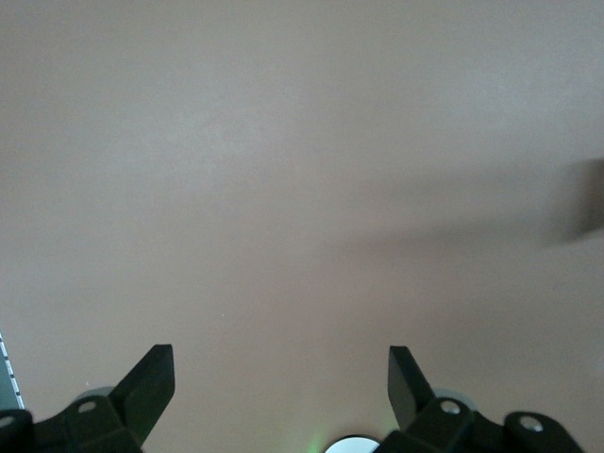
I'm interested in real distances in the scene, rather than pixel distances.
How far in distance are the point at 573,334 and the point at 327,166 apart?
521 millimetres

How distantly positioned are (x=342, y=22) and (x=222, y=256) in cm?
43.4

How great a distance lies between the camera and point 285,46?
0.584 meters

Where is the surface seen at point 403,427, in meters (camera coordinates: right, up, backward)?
(0.024, -0.048, -0.089)

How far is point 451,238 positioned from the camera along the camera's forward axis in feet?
2.039

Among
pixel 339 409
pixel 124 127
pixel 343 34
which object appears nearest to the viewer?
pixel 343 34

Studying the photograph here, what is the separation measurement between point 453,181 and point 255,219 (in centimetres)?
34.0

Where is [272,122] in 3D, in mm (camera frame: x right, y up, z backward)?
(-54, 180, -606)

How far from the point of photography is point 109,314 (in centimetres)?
68.2

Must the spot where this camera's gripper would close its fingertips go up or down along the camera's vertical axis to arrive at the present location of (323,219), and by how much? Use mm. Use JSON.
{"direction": "up", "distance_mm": 81}

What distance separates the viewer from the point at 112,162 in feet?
2.073

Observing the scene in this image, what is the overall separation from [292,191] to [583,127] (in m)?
0.480

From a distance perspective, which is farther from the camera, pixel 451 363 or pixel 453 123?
pixel 451 363

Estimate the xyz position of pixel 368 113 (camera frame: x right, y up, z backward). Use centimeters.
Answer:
(10.4, 19.0, -59.5)

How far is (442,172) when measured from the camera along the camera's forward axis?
604 mm

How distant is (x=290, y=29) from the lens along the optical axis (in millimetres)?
579

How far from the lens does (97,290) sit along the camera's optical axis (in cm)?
67.5

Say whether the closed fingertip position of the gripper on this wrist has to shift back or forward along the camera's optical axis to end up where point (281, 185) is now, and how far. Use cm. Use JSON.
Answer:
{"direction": "forward", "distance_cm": 45.8}

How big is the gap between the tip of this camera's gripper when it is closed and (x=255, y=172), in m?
0.490

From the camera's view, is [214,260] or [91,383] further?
[91,383]

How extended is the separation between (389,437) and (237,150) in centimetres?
57.9

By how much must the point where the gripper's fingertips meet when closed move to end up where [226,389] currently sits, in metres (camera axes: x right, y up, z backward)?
(-0.138, -0.240, -0.530)

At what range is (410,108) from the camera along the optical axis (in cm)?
58.9

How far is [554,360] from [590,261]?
185 mm

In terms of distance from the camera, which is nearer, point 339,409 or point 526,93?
point 526,93

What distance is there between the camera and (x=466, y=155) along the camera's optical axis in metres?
0.597

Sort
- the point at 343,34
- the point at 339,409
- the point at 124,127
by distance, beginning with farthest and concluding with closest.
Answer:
1. the point at 339,409
2. the point at 124,127
3. the point at 343,34
